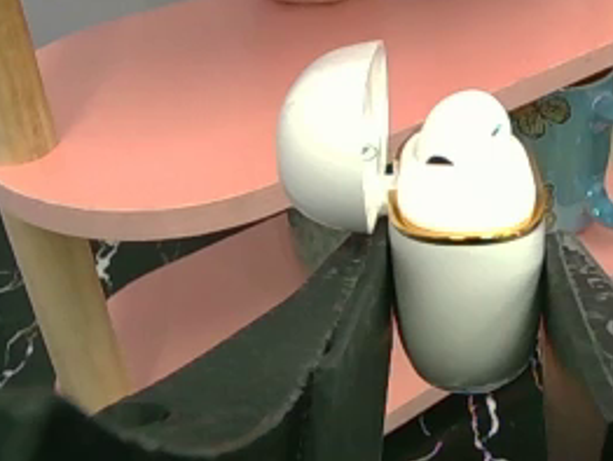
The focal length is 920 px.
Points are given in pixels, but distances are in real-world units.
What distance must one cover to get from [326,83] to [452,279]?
0.109ft

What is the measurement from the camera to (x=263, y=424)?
73mm

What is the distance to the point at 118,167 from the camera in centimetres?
38.0

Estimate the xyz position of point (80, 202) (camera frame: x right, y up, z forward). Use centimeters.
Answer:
(-8.3, 1.2, 36.4)

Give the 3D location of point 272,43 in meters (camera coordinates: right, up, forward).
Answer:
(-0.016, 0.092, 0.453)

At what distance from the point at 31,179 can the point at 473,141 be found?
0.917 feet

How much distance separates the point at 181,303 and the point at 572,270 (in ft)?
1.495

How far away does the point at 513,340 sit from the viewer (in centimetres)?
12.9

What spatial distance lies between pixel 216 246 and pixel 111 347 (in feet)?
0.458

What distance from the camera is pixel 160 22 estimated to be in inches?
18.94

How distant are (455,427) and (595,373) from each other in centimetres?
43.1

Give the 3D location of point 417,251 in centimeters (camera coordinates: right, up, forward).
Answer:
(1.6, -0.3, 12.6)

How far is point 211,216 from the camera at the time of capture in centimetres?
36.1

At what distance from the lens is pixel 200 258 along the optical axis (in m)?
0.589

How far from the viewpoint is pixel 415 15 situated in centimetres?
46.8

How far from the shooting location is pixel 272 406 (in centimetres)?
8.1

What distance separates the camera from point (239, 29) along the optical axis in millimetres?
470
